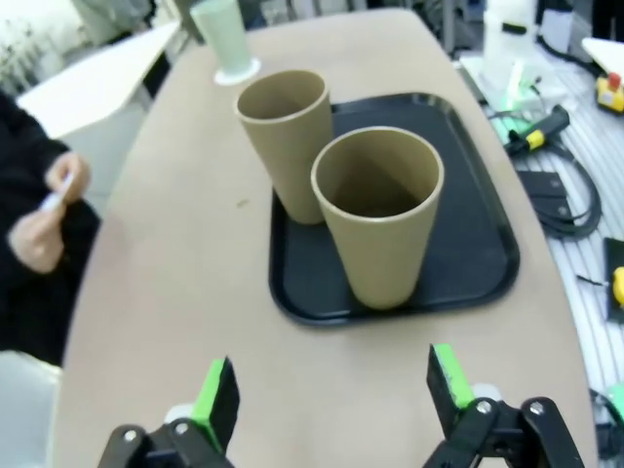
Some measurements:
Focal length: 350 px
The point at 41,316 or the point at 271,260, which one's closer?
=> The point at 271,260
How far does the point at 310,237 sit from the point at 387,331?
=> 13.5 cm
the depth at the point at 310,237?
=> 39.7 cm
Measure the straight-line distance from the point at 271,260 to the point at 41,316.
=> 44.5 cm
What distance is the point at 387,331 from the camera at?
=> 33.1 cm
What distance is the point at 540,352 from the camera at?
=> 29.3 cm
Camera-to-point at 376,328 range?
=> 33.4 cm
What's the 3D distance the point at 262,111 to the point at 540,352?
=> 37.3 cm
